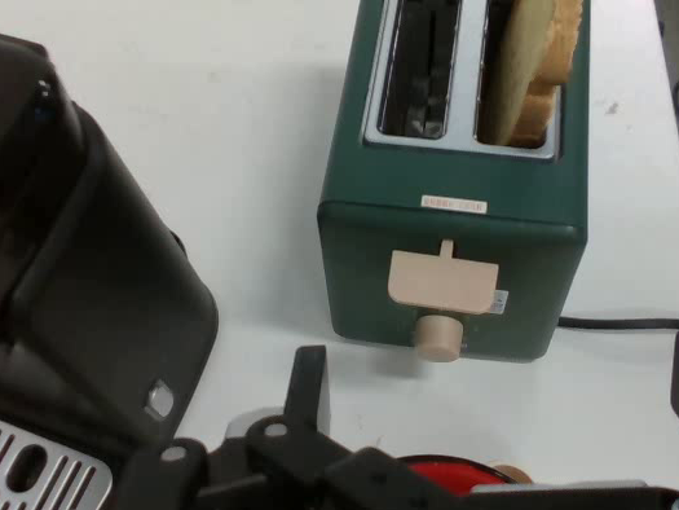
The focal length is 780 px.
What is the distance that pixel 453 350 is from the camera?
16.98 inches

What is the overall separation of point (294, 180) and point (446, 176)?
217 mm

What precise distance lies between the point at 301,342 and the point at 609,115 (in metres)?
0.285

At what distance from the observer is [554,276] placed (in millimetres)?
375

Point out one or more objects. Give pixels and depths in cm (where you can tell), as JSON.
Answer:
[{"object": "toaster", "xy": [457, 238], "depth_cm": 35.9}, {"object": "coffee machine", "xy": [80, 294], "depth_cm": 34.7}, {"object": "red bowl", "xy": [449, 478]}, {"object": "bread", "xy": [542, 42], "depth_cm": 35.7}]

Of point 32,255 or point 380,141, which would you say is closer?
point 32,255

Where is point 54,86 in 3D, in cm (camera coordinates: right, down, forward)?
(-11.3, -6.7, 31.8)

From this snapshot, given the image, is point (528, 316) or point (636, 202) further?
point (636, 202)

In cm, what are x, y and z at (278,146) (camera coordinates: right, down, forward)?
(-4.5, -8.0, 58.1)

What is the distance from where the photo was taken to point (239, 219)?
1.805ft

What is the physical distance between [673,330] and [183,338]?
301 millimetres

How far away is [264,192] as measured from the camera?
0.560 m

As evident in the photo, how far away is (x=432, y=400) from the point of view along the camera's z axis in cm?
47.4

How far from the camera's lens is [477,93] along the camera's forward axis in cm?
39.1

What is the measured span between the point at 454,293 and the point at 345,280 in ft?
0.263

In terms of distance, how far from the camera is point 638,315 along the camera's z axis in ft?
1.616

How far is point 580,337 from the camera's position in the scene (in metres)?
0.488

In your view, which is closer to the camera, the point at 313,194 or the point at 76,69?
the point at 313,194
